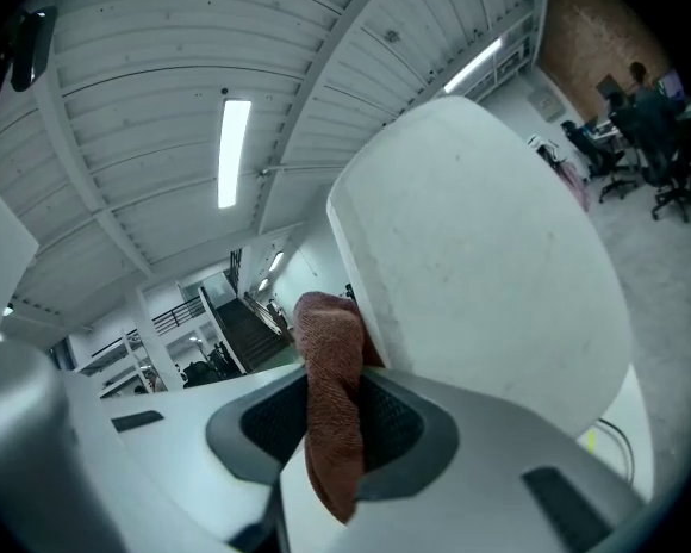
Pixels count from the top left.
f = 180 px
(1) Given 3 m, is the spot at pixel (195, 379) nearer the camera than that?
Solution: yes
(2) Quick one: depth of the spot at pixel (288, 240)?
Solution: The camera is 4.60 m from the spot at pixel (288, 240).
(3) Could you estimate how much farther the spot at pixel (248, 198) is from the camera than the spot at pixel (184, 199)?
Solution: The gap is 0.80 m.
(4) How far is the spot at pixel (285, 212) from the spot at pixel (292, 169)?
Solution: Best guess: 1.08 m.
